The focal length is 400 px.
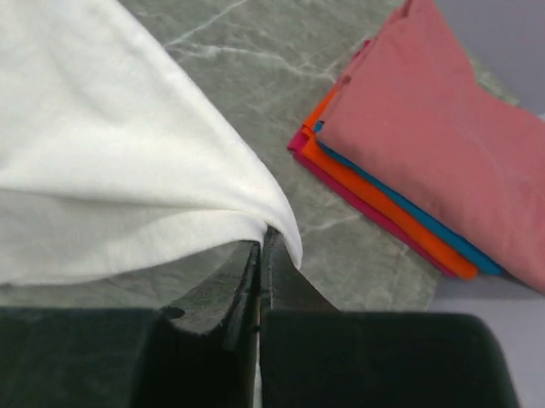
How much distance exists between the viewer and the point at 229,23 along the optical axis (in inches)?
17.05

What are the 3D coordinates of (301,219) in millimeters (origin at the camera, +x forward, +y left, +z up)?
(429, -30, -17)

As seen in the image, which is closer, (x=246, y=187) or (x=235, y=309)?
(x=235, y=309)

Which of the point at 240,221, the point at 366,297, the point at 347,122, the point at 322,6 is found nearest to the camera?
the point at 240,221

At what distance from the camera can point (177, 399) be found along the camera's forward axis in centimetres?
4.4

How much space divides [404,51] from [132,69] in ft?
0.989

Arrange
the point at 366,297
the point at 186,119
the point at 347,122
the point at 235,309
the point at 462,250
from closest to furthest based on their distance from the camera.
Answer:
the point at 235,309 → the point at 186,119 → the point at 347,122 → the point at 462,250 → the point at 366,297

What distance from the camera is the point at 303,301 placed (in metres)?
0.083

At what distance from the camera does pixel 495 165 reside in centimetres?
39.4

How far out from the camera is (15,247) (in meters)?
0.264

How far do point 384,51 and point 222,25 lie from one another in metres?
0.175

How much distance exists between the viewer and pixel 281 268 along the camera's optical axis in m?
0.105

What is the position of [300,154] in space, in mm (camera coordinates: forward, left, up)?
(422, -29, 52)

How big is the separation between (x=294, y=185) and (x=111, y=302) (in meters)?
0.209

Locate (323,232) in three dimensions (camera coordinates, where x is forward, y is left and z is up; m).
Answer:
(0.436, -0.055, -0.030)

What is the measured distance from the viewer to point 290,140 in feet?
1.424

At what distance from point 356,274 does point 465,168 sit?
0.515 ft

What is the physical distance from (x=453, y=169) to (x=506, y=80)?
29.9 cm

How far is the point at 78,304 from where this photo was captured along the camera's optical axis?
33.6 cm

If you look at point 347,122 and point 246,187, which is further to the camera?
point 347,122

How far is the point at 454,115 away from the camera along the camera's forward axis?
0.397m

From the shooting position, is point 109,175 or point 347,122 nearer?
point 109,175
